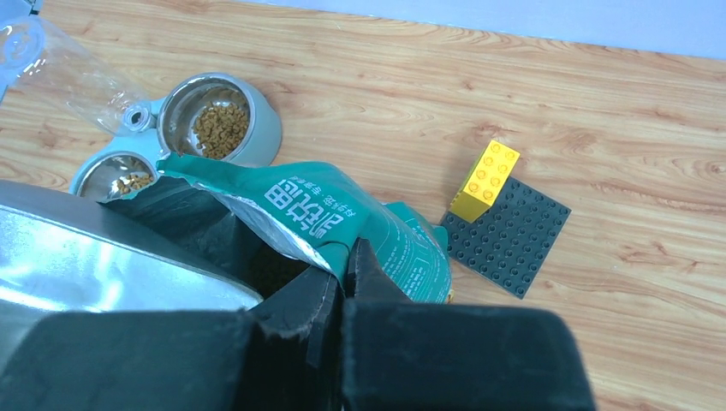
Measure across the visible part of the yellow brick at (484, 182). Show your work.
True span ≈ 3.4 cm
Edges: (470, 174), (500, 191)
Span in pixels = √((500 − 470)² + (191 − 174)²) = 34 px
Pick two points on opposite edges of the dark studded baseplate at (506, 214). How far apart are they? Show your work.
True span ≈ 12.6 cm
Edges: (476, 270), (524, 184)
Span in pixels = √((524 − 476)² + (270 − 184)²) = 98 px
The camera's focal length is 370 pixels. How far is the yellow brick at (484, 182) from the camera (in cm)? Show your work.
Distance = focal length × true span / span in pixels = 370 × 3.4 / 34 = 37.0 cm
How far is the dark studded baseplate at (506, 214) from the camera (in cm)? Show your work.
Distance = focal length × true span / span in pixels = 370 × 12.6 / 98 = 47.6 cm
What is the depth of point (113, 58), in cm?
57.3
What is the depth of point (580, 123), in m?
0.48
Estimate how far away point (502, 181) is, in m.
0.37
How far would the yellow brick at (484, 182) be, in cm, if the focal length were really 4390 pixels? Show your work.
Distance = focal length × true span / span in pixels = 4390 × 3.4 / 34 = 439.0 cm
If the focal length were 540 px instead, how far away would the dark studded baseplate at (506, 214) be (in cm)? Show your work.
Distance = focal length × true span / span in pixels = 540 × 12.6 / 98 = 69.4 cm
